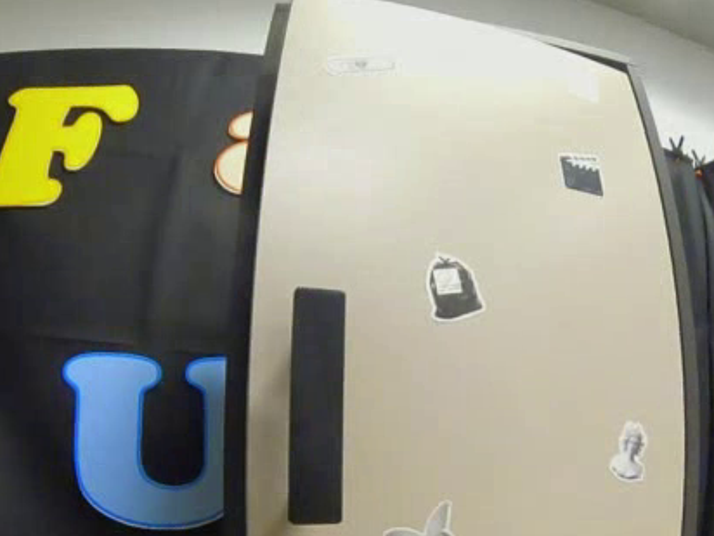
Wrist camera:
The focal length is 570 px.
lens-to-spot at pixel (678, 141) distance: 57.1 inches
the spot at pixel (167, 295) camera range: 34.9 inches
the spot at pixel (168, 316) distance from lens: 34.4 inches
